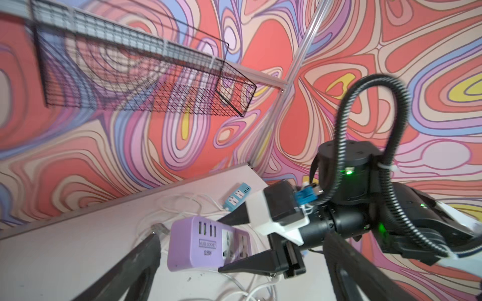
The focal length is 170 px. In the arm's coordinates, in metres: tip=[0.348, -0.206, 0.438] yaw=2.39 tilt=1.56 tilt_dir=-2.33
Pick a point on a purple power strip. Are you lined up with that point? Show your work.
Purple power strip: at (206, 243)
Going straight down, the gripper lands: below the picture
Error right in the picture ≈ -0.004 m
Error up in the picture ≈ 0.060 m
Picture right, in the arm's axes = (cos(yaw), sin(yaw)) = (cos(2.39), sin(2.39)) = (-0.731, 0.683)
Picture up, in the arm's axes = (-sin(yaw), cos(yaw)) = (-0.683, -0.731)
Move = error right × picture right + error up × picture up = -0.004 × (-0.731, 0.683) + 0.060 × (-0.683, -0.731) = (-0.038, -0.047) m
Target = tip + move = (0.348, -0.206) + (-0.038, -0.047) = (0.310, -0.253) m
Distance to move = √((-0.038)² + (-0.047)²) = 0.060 m
Lined up (within 0.02 m)? 0.060 ≥ 0.02, so no
